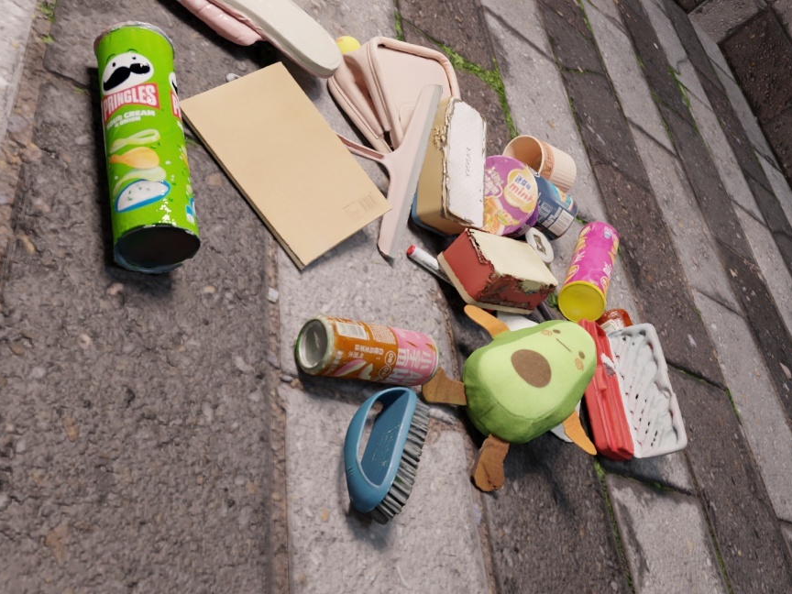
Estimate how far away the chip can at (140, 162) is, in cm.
75.5
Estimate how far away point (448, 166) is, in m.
1.062
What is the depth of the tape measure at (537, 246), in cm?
125.4
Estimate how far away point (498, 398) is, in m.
0.927
